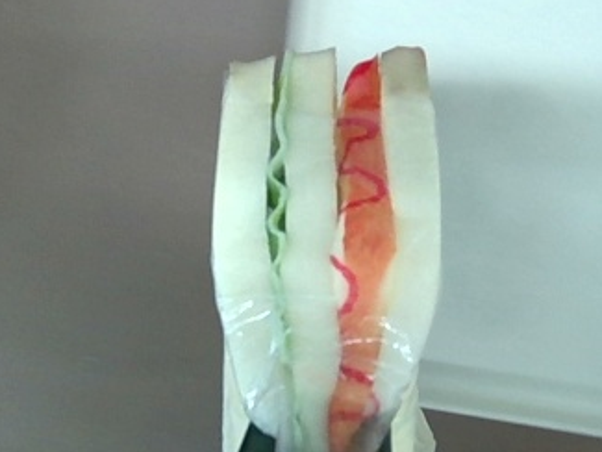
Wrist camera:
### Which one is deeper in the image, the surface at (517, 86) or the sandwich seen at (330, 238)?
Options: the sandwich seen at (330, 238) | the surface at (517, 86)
the surface at (517, 86)

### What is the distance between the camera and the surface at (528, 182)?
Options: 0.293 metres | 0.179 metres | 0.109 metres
0.293 metres

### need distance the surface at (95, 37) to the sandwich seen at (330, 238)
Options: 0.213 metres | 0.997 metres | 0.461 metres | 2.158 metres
0.213 metres

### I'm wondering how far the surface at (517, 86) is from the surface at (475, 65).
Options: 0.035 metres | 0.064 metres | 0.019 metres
0.019 metres

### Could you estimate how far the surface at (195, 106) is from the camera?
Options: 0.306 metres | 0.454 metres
0.306 metres

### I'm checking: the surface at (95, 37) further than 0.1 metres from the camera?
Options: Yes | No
Yes

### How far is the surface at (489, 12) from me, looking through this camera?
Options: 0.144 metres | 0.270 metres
0.270 metres

